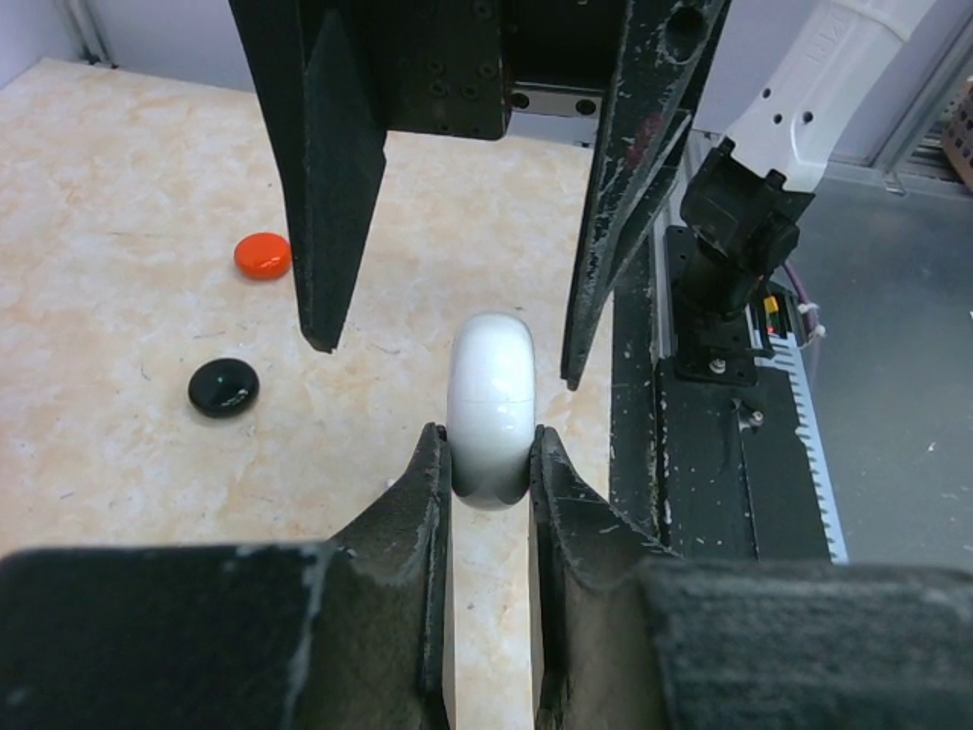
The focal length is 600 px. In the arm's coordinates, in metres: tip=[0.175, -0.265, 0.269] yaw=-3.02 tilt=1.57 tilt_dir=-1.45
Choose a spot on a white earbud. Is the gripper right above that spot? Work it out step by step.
White earbud: pixel (491, 418)
Going straight down, the gripper lands at: (498, 442)
Gap right in the image ≈ -0.002 m
Gap up in the image ≈ -0.009 m (as if seen from straight overhead; perspective puts the point's pixel above the landing spot)
Image right, in the arm's axes = (cos(yaw), sin(yaw)) = (cos(-3.02), sin(-3.02)) = (-0.993, -0.121)
Image up, in the arm's axes = (-sin(yaw), cos(yaw)) = (0.121, -0.993)
Move = gap right · image right + gap up · image up = -0.002 · (-0.993, -0.121) + (-0.009) · (0.121, -0.993) = (0.001, 0.009) m
Target = tip + move = (0.175, -0.265) + (0.001, 0.009) = (0.176, -0.256) m
Distance to move = √(0.001² + 0.009²) = 0.009 m
Lined up (within 0.02 m)? 0.009 < 0.02, so yes
